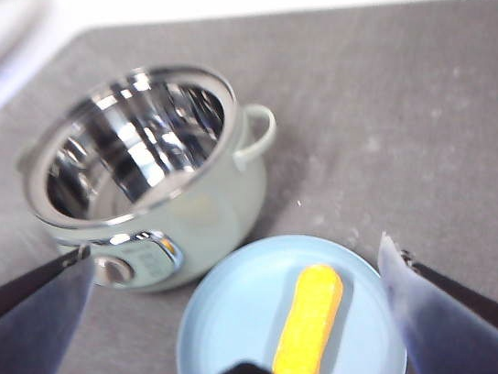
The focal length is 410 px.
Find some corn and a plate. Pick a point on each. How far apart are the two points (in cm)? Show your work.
Corn: pixel (306, 329), depth ≈ 34.1 cm
Plate: pixel (232, 325), depth ≈ 39.7 cm
Offset in the image plane ≈ 6.4 cm
Depth offset = 39.7 - 34.1 = 5.6 cm
Distance = √(offset in the image plane² + depth offset²) = √(6.4² + 5.6²) = 8.5 cm
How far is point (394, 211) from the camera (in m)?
0.437
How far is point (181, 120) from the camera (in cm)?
51.3
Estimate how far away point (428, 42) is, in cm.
60.8
